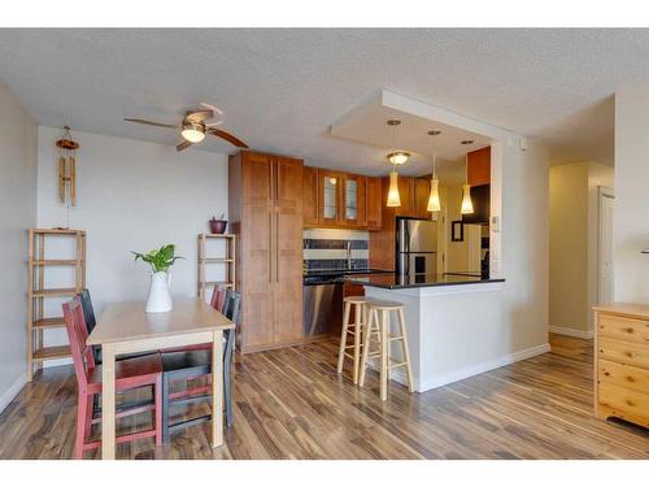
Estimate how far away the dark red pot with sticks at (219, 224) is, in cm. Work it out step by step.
Edges: (221, 214), (221, 234)
Real span: about 23.7 cm
Apparent span = 234 - 214 = 20 px
Focal length: about 330 px
Depth = focal length * real span / apparent span = 330 * 23.7 / 20 = 391.1 cm
